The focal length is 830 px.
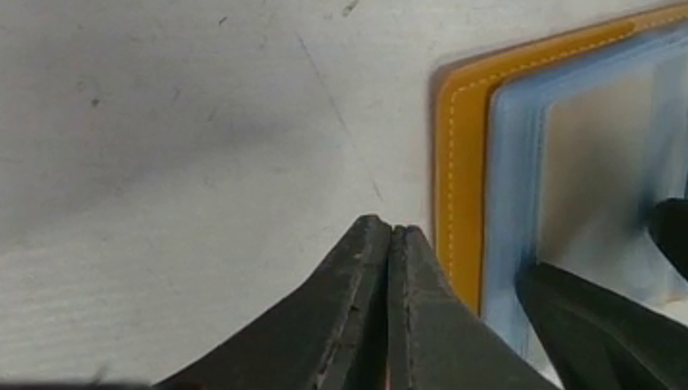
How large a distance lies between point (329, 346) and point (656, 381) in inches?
4.13

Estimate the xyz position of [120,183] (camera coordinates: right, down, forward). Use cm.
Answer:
(-4.3, -0.2, 16.6)

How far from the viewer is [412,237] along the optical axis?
0.433 ft

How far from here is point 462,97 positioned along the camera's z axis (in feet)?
0.614

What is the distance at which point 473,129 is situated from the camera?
0.632 feet

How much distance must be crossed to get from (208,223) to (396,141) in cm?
4.6

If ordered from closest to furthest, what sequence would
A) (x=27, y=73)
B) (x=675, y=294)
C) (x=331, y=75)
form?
1. (x=27, y=73)
2. (x=331, y=75)
3. (x=675, y=294)

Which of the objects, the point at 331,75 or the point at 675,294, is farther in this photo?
the point at 675,294

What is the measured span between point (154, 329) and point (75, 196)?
39mm

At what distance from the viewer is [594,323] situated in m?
0.186

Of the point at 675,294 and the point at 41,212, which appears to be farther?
the point at 675,294

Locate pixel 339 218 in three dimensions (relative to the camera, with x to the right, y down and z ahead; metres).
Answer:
(-0.001, 0.005, 0.194)

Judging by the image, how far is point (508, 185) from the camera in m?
0.199

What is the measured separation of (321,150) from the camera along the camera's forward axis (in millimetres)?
182

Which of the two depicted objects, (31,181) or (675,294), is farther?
(675,294)

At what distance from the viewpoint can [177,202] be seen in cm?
17.4

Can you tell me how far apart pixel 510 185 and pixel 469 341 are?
114mm

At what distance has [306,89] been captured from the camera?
0.569 feet

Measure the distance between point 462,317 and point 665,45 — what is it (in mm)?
138

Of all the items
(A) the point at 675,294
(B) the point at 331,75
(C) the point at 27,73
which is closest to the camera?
(C) the point at 27,73

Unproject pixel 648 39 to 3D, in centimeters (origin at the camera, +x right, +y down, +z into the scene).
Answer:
(7.7, -3.9, 20.2)

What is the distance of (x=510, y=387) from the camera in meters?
0.077

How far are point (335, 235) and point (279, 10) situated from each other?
0.058 meters
